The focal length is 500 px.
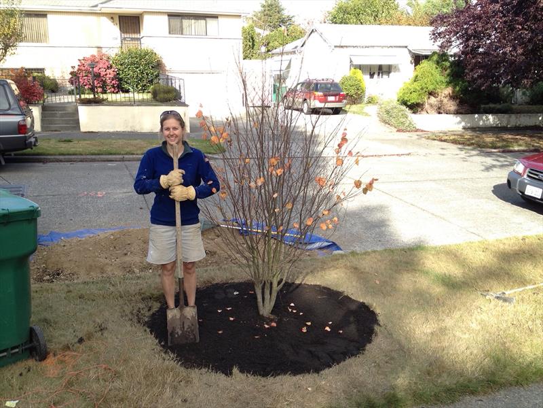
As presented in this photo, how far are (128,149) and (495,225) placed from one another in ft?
31.0

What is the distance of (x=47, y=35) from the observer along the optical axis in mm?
24625

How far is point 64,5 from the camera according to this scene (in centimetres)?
2431

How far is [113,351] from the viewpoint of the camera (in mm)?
3502

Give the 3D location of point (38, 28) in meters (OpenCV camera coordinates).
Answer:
(-11.55, -8.69, 24.55)

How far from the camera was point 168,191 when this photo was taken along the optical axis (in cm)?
355

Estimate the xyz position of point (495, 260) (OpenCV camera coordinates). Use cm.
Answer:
(255, 64, 563)

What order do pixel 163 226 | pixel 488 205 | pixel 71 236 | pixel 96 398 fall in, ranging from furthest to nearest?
pixel 488 205
pixel 71 236
pixel 163 226
pixel 96 398

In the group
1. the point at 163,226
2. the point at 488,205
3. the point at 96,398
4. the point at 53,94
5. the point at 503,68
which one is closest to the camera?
the point at 96,398

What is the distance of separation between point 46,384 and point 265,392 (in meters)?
1.38

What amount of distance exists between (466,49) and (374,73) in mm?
14908

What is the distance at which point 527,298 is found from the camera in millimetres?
4570

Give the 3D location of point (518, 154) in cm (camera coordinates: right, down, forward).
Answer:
(741, -150, 1488)

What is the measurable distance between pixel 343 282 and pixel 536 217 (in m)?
4.49

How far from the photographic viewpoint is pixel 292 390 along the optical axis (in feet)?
10.4

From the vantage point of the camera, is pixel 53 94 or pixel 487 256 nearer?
pixel 487 256

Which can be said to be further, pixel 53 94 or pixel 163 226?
pixel 53 94

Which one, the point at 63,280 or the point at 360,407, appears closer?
the point at 360,407

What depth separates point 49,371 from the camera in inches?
128

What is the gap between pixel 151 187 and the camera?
3.44 metres

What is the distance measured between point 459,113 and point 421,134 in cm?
387

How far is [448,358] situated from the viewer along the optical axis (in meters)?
3.56

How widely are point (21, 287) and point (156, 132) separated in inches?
569
